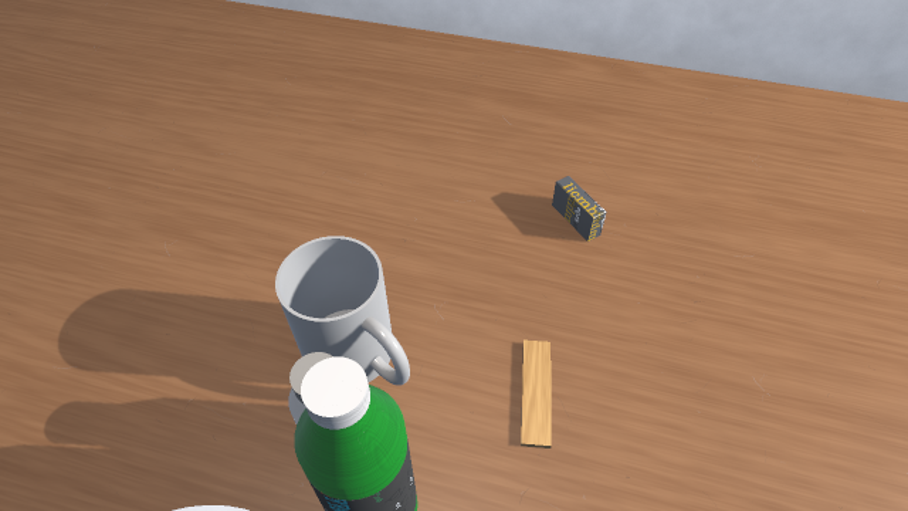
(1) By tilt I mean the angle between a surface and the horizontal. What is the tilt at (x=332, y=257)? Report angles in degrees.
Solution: 90
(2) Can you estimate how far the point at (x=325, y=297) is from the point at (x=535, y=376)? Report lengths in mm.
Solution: 172
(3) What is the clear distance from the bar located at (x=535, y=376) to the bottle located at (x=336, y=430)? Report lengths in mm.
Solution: 79
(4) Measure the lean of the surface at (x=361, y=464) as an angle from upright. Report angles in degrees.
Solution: 25
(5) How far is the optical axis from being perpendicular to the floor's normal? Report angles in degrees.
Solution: 51
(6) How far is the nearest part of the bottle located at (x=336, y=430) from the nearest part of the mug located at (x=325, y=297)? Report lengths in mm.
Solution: 42
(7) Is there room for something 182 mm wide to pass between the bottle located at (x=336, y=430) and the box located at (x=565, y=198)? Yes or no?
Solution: Yes
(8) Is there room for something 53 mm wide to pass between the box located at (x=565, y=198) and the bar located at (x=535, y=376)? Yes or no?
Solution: Yes
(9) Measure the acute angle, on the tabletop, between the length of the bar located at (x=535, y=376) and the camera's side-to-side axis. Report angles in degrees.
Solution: 85
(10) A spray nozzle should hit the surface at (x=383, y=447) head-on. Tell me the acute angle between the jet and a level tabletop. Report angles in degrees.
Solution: 25
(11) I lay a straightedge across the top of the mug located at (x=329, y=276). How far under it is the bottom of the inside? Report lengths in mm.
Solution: 88
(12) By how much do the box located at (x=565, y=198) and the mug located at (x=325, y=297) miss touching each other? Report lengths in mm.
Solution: 191
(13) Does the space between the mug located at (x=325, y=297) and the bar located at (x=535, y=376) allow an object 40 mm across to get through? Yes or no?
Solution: Yes
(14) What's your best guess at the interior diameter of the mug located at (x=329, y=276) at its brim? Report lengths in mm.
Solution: 67
